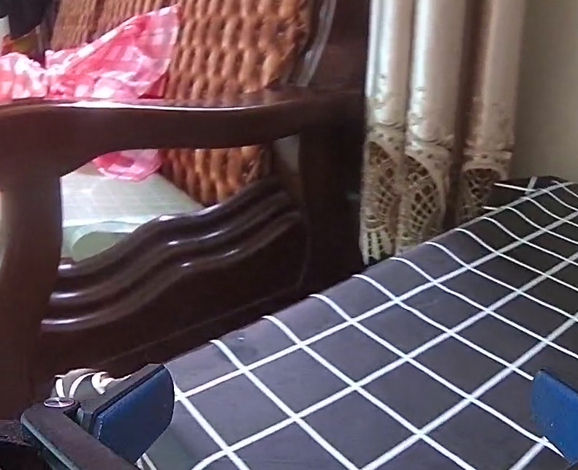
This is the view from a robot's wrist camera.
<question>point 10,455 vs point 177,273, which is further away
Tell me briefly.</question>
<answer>Point 177,273 is further away.</answer>
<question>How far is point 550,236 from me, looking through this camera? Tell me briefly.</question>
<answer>Around 42.9 cm.</answer>
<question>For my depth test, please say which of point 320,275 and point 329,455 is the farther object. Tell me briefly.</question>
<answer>It's point 320,275.</answer>
